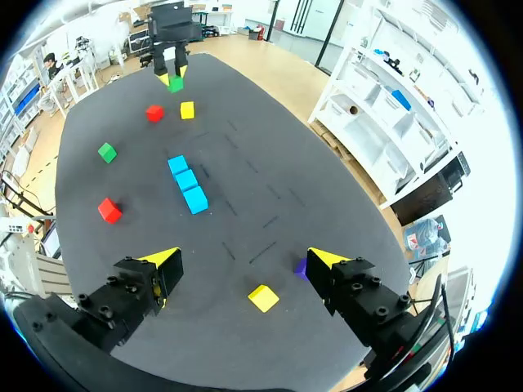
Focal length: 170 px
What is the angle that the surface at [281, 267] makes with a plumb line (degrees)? 90
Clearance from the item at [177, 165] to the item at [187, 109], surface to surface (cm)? 13.7
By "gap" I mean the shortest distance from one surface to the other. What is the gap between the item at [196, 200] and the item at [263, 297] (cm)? 14.5
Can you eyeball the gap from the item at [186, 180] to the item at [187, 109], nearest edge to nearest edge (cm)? 16.9
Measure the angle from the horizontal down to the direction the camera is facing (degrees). 62
